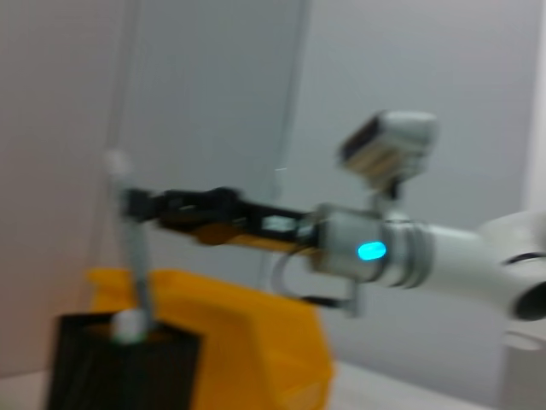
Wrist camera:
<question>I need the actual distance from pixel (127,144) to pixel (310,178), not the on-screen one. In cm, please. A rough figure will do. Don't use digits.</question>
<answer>forty-two centimetres</answer>
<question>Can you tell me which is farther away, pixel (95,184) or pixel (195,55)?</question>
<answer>pixel (195,55)</answer>
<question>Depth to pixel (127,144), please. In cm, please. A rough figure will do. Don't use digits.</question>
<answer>fifty-nine centimetres</answer>
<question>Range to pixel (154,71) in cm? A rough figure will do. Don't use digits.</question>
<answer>sixty-two centimetres</answer>
